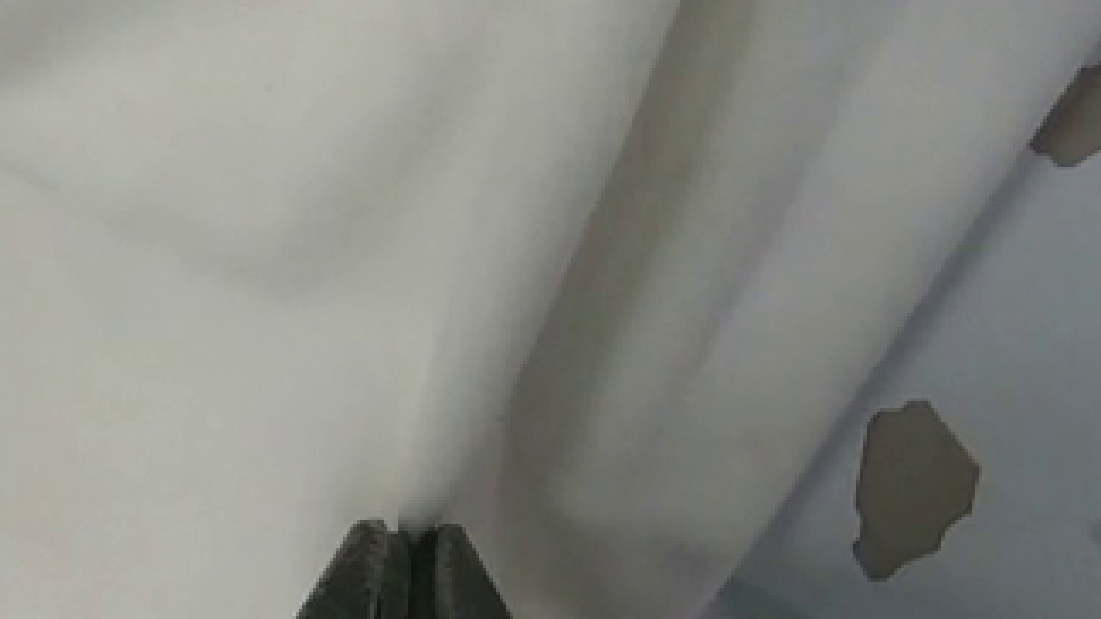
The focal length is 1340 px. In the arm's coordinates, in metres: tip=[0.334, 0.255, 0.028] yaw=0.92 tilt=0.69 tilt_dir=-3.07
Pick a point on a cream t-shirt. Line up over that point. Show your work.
Cream t-shirt: pixel (225, 130)
Going straight down, the gripper lands at: (462, 505)
Error right in the image ≈ -0.028 m
Error up in the image ≈ 0.043 m
Image right, in the arm's axes = (cos(yaw), sin(yaw)) = (cos(0.92), sin(0.92)) = (0.606, 0.796)
Image up, in the arm's axes = (-sin(yaw), cos(yaw)) = (-0.796, 0.606)
Move = error right × image right + error up × image up = -0.028 × (0.606, 0.796) + 0.043 × (-0.796, 0.606) = (-0.051, 0.004) m
New position = tip + move = (0.334, 0.255) + (-0.051, 0.004) = (0.283, 0.259) m
Length of the move = √((-0.051)² + 0.004²) = 0.051 m
Lined up already (within 0.02 m)? 0.051 ≥ 0.02, so no
